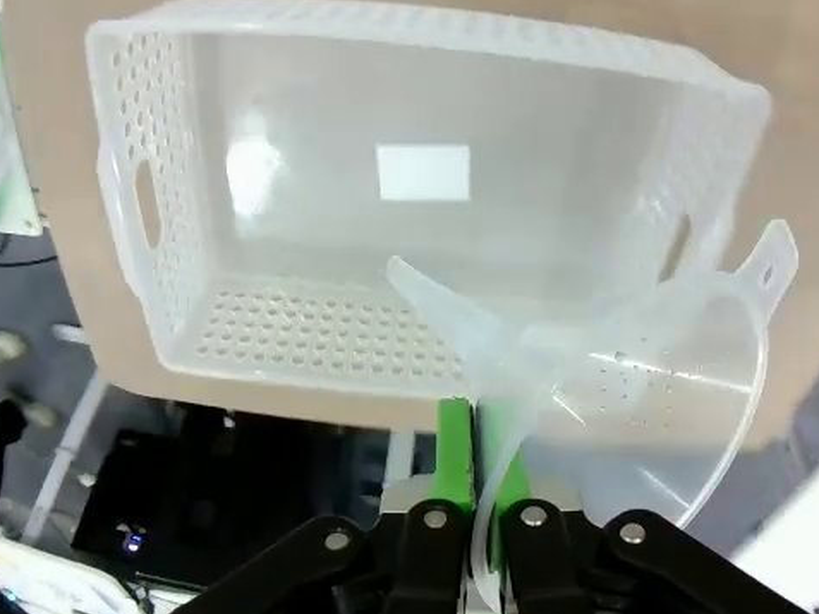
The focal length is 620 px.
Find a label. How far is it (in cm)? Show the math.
Location: (423, 170)
Edge pixels: (378, 172), (469, 172)
Apparent size = 469 − 378 = 91 px
Physical size ≈ 5.1 cm
Depth = focal length × physical size ÷ apparent size = 620 × 5.1 ÷ 91 = 34.7 cm
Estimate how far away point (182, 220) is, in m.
0.34
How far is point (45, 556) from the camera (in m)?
1.07
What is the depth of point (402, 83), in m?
0.31
